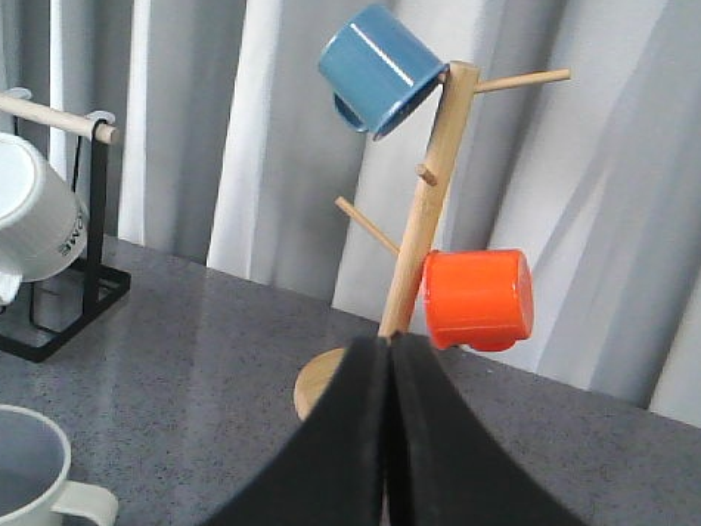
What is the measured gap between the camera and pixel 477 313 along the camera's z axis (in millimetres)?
510

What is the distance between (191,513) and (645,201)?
42.4 centimetres

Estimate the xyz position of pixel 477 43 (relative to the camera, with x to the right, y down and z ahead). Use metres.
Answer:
(0.103, -0.178, 0.576)

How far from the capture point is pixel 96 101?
73.4 centimetres

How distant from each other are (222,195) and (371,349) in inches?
24.51

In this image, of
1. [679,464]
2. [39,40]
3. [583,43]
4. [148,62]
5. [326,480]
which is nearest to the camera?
[326,480]

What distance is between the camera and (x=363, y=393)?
9.4 centimetres

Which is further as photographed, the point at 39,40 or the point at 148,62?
the point at 39,40

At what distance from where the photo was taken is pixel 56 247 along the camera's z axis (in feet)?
1.820

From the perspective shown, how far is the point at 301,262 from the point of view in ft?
2.460

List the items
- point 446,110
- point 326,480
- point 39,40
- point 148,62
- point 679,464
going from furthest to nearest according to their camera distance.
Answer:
point 39,40 → point 148,62 → point 679,464 → point 446,110 → point 326,480

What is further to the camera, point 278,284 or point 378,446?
point 278,284

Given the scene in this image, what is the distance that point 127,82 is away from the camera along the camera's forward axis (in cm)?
70.9

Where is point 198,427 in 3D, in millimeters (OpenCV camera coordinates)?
(-111, 120, 550)

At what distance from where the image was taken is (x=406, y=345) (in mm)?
109

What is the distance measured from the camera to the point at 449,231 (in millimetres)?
666

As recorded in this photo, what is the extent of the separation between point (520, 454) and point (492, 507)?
0.555 meters

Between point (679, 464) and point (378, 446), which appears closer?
point (378, 446)

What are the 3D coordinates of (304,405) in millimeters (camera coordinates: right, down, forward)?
(-35, 110, 579)

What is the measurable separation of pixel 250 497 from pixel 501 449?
0.088ft

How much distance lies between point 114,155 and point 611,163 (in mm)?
477

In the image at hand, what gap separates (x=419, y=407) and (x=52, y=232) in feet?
1.663

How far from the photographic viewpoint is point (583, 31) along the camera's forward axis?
55.8cm
